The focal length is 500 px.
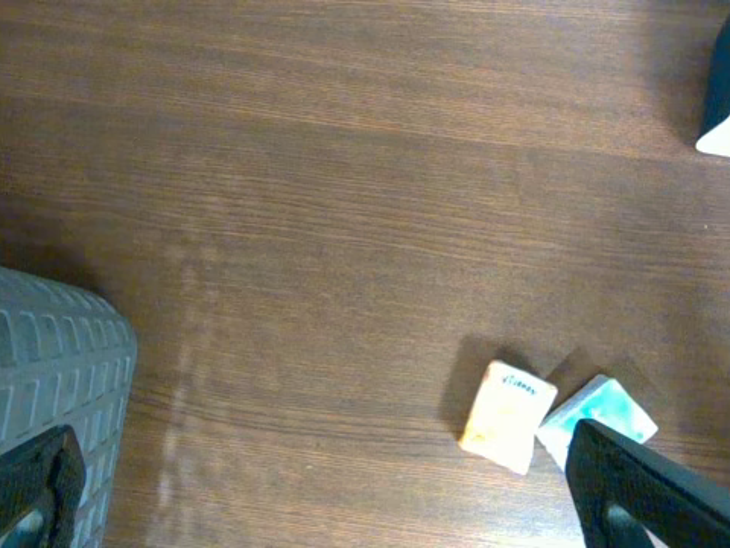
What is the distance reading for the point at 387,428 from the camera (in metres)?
0.421

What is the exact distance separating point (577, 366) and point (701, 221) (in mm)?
167

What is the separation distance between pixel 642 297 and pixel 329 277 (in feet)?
0.884

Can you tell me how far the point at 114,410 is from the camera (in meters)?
0.381

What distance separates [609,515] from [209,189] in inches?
15.99

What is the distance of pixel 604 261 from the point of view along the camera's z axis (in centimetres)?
44.0

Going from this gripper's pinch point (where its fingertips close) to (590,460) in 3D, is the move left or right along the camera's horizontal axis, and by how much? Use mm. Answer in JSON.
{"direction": "right", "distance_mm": 48}

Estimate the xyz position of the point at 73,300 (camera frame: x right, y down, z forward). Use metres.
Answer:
(-0.199, 0.018, 0.322)

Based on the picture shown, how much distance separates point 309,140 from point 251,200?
0.242 feet

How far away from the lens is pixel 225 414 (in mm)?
416

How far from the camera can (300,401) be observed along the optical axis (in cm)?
42.0

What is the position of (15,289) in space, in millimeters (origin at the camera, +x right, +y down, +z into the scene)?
(-187, 9, 249)

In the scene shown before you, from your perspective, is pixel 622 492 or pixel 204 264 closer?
pixel 622 492

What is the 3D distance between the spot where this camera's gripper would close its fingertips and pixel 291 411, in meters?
0.339

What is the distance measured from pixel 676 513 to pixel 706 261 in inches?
17.74

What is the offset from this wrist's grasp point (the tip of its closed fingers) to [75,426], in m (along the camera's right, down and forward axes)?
(-0.176, 0.063, 0.204)

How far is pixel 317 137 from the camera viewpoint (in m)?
0.438

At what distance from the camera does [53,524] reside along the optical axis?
0.082 m

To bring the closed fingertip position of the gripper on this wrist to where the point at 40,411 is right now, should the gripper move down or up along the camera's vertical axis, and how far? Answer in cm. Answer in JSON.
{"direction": "down", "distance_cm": 4.0}

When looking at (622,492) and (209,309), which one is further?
(209,309)

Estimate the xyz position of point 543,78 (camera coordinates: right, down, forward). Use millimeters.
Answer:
(158, -174, 451)

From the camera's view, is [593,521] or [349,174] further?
[349,174]

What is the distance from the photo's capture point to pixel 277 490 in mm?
413

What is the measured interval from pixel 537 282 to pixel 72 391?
0.365 m

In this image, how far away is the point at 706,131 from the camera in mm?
435
